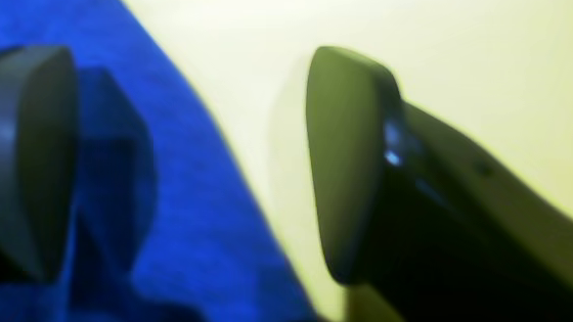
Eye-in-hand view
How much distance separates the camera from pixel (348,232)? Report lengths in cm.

9.1

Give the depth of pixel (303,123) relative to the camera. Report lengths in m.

0.119

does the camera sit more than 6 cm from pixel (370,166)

yes

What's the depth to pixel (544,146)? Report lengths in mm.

113

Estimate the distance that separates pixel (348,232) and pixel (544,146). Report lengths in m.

0.047

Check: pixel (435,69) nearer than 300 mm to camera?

yes

